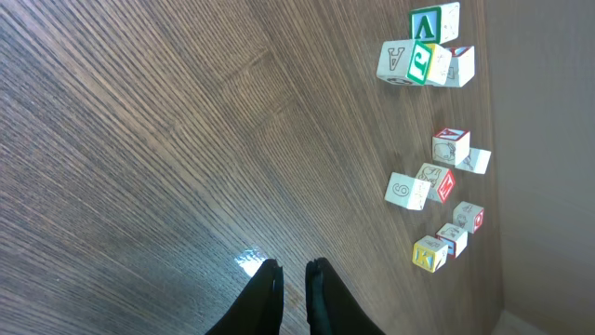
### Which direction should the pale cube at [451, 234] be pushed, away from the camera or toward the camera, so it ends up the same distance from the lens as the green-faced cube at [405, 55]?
toward the camera

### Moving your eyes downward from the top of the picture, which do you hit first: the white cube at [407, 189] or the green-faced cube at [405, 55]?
the green-faced cube

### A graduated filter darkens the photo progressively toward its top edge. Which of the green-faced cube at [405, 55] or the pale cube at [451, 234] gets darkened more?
the green-faced cube

